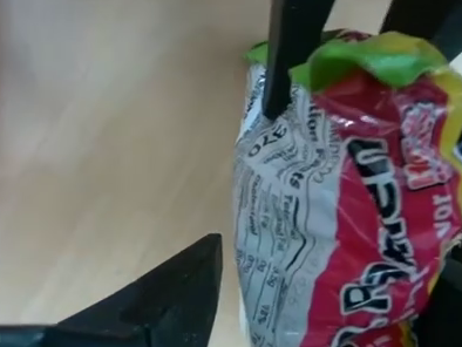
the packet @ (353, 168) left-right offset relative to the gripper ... Right by 0.5cm
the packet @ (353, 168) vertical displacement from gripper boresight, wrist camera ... Up by 3.5cm
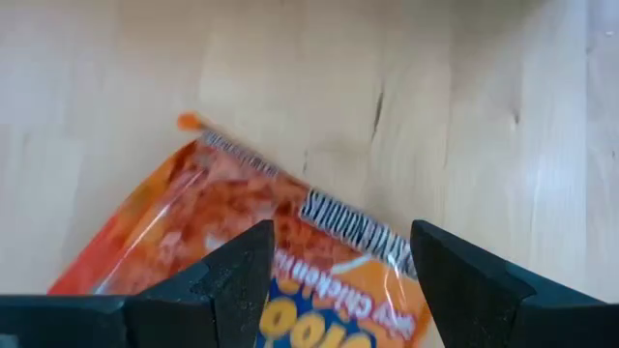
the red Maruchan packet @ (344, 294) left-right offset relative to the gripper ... Right by 0.3cm
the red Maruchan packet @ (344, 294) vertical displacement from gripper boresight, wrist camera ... Down by 3.4cm
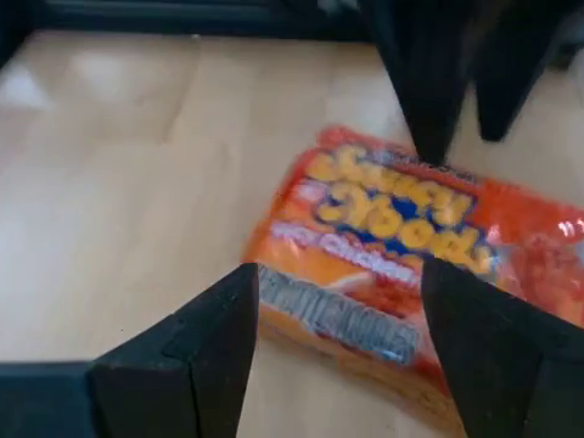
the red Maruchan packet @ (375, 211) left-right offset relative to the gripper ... Right by 2.4cm
